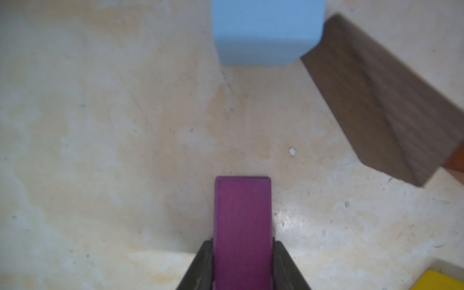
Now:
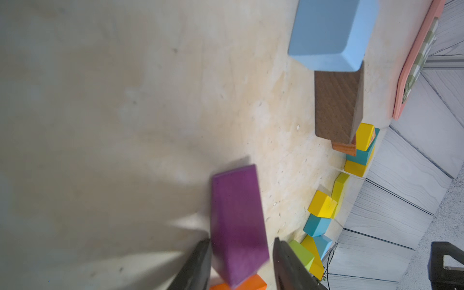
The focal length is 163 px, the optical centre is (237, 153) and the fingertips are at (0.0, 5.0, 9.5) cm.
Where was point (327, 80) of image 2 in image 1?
[319, 69]
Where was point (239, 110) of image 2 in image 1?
[161, 139]
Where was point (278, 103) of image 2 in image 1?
[225, 124]
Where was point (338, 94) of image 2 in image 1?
[344, 88]
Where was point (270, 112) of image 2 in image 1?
[212, 136]
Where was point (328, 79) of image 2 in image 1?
[319, 67]
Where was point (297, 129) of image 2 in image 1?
[291, 154]
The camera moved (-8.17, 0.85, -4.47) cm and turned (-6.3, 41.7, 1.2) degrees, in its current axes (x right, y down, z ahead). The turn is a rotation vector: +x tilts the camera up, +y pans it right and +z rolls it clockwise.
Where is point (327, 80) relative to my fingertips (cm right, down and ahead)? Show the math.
Same point in image 1: (319, 69)
Lens distortion: small
Corrected for the turn = (319, 69) rotated by (6.3, -41.7, -1.2) degrees = (192, 52)
Shift in x = 192 - 327 = -135 px
Pixels from centre = 192 - 237 = -45 px
Depth = (focal length * move right - pixels from centre * move ahead) / shift = (163 * (-8.17) - (-45) * (-4.47)) / (-135) = (-1331.71 - 201.15) / (-135) = -1532.86 / (-135) = 11.4 cm
Right of the camera ~ 6.4 cm
Down from the camera ~ -4.8 cm
Offset = (right, down, depth) - fingertips = (6.4, -4.8, 11.4) - (0.0, 5.0, 9.5) = (6.4, -9.8, 1.9) cm
If I closed now, would that point be between the fingertips? no
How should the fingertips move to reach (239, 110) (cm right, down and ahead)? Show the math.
Same point in image 1: (161, 139)
Lens distortion: small
Corrected for the turn = (161, 139) rotated by (6.3, -41.7, -1.2) degrees = (-153, 95)
Shift in x = -153 - 239 = -392 px
Pixels from centre = -153 - 237 = -390 px
Depth = (focal length * move right - pixels from centre * move ahead) / shift = (163 * (-8.17) - (-390) * (-4.47)) / (-392) = (-1331.71 - 1743.3) / (-392) = -3075.01 / (-392) = 7.8 cm
Right of the camera = (x - centre x) * depth / focal length = (239 - 237) * 7.8 / 163 = 0.1 cm
Down from the camera = (y - centre y) * depth / focal length = (110 - 153) * 7.8 / 163 = -2.1 cm
Offset = (right, down, depth) - fingertips = (0.1, -2.1, 7.8) - (0.0, 5.0, 9.5) = (0.1, -7.1, -1.7) cm
If I closed now, would that point be between the fingertips? no
